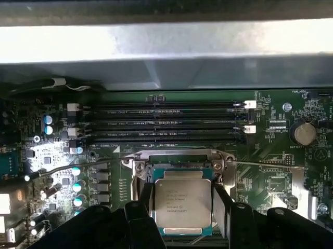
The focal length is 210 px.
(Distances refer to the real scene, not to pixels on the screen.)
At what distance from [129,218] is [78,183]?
0.344ft

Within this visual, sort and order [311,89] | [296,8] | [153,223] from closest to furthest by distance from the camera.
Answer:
[296,8] < [153,223] < [311,89]

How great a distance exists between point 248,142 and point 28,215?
0.216 metres

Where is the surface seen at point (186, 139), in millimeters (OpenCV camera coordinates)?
(18, 11, 185)

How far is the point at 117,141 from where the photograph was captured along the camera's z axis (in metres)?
0.187

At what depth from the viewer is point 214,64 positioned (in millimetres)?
90

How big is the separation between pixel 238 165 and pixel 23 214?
203mm

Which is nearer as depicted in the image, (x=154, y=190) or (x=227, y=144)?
(x=154, y=190)

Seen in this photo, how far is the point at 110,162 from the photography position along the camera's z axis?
0.189 m

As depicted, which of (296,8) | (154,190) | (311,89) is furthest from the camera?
(311,89)

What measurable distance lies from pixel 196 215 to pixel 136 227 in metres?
0.080

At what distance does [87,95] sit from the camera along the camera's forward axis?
18.4 centimetres

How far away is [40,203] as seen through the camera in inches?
7.61

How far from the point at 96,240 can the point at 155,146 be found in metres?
0.101

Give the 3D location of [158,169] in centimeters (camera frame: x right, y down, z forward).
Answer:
(-0.7, 3.3, 16.1)

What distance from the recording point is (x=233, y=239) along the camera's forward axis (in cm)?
7.8

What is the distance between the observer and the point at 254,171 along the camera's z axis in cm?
18.8

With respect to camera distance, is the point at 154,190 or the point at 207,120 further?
the point at 207,120

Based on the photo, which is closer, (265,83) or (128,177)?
(265,83)

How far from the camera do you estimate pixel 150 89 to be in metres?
0.184

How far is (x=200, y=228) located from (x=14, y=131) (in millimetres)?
182

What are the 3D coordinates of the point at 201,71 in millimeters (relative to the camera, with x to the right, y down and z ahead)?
(18, -29, 108)

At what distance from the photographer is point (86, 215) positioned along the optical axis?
10.0 cm
